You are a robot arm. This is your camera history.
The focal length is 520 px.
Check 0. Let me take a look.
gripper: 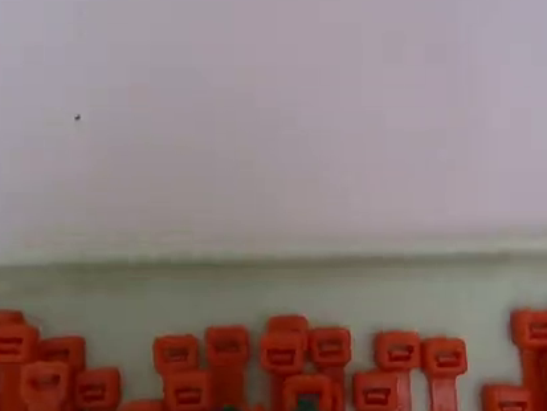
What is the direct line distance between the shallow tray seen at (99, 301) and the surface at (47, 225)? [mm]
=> Estimated: 26 mm.
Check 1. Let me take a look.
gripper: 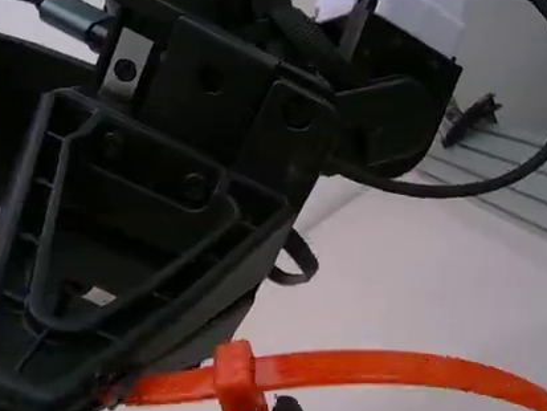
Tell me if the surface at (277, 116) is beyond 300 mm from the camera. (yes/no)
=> no
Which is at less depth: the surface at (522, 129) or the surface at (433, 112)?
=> The surface at (433, 112) is closest.
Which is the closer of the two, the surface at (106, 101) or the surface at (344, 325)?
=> The surface at (106, 101) is the nearer one.
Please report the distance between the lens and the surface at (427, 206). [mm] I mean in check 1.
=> 794 mm, roughly.
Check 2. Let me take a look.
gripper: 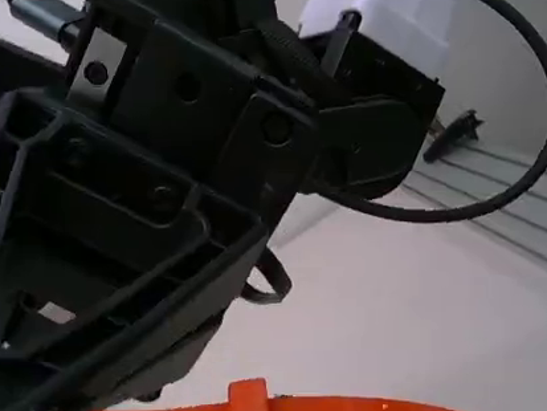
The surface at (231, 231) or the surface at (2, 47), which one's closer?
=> The surface at (231, 231) sits closer.
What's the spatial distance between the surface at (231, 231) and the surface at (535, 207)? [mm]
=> I'd say 594 mm.
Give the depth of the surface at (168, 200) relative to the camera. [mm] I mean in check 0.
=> Roughly 130 mm.
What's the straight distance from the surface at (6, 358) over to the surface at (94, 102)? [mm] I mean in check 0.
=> It comes to 68 mm.
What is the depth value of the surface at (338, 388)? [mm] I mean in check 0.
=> 110 mm, roughly.
